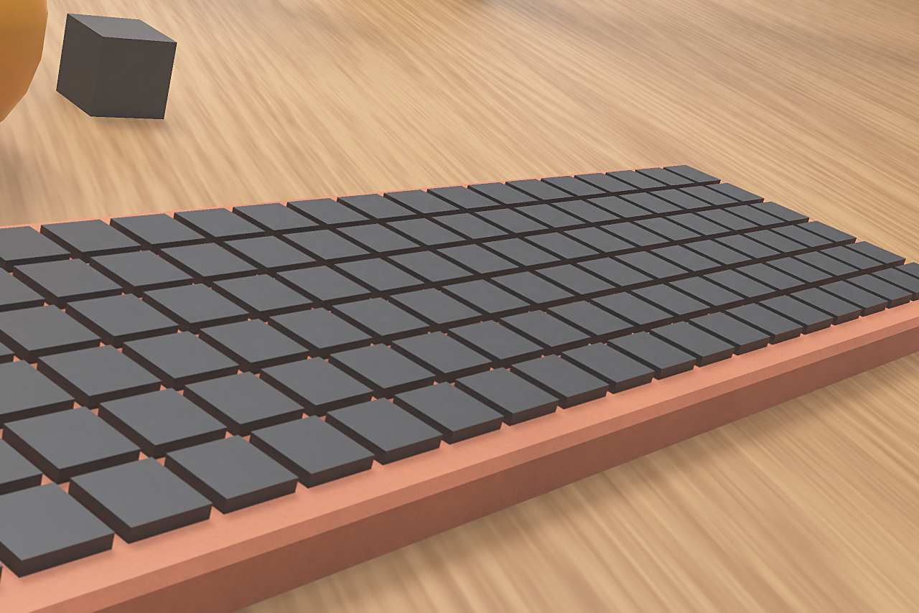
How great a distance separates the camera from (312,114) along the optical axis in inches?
21.01

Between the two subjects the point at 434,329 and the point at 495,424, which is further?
the point at 434,329

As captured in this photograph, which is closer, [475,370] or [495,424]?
[495,424]

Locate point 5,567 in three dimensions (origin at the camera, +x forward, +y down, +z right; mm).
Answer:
(201, 37, -65)

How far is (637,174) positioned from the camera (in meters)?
0.498

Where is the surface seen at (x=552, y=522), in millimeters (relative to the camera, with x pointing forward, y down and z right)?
(283, 44, 19)

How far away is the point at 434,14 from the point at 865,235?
0.329m

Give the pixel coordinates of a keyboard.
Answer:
(389, 368)

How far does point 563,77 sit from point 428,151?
8.70 inches

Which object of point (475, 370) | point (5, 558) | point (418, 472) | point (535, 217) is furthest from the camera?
point (535, 217)

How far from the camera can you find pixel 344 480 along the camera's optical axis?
24.9cm

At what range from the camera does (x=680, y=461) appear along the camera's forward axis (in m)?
0.325

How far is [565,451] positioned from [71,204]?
0.552 ft

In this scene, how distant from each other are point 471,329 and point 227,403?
7.9cm

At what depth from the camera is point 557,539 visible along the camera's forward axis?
0.277 metres

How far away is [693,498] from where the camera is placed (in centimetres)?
30.8

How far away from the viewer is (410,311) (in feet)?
1.068

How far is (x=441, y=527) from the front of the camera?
26.4cm
